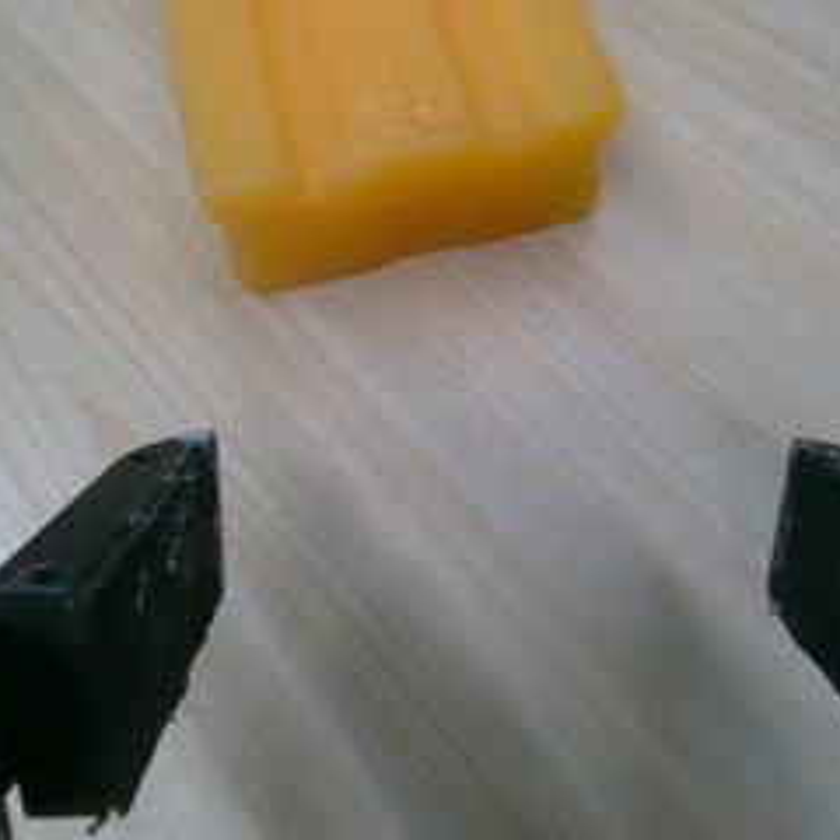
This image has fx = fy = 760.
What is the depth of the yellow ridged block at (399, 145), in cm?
12.5
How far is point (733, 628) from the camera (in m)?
0.12
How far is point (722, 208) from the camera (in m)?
0.15
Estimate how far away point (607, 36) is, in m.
0.17
